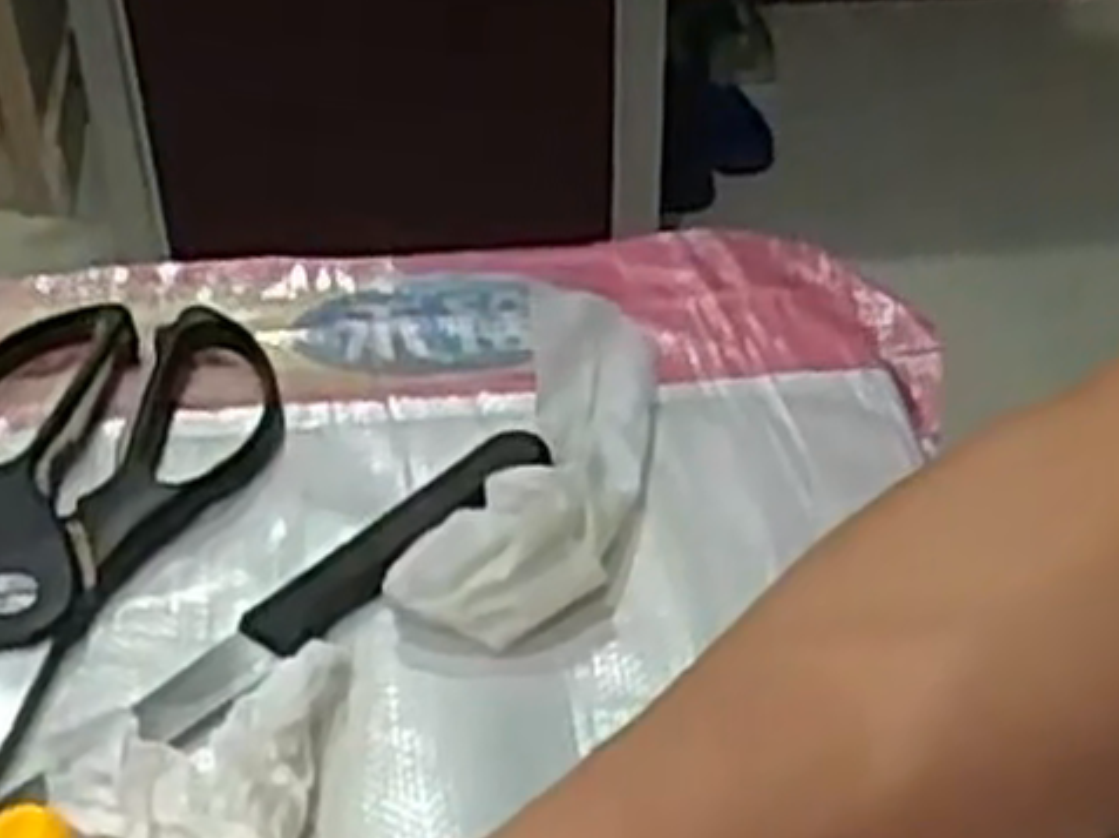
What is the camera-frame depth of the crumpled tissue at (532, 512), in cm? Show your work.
Edge pixels: (623, 311), (454, 648)
True span across the line of sight ≈ 9.8 cm
Apparent span = √((623 - 454)² + (648 - 311)²) = 377 px
Focal length ≈ 1800 px
Depth = focal length · true span / apparent span = 1800 · 9.8 / 377 = 46.8 cm
